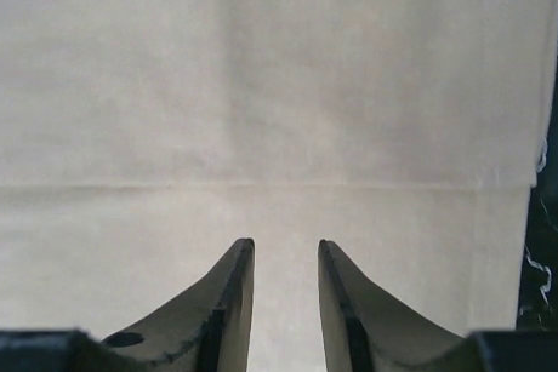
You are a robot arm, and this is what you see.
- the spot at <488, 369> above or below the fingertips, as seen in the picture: Below
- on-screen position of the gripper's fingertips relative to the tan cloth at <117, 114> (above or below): Below
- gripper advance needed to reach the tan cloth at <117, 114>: 8.2 centimetres
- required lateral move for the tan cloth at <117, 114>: Left
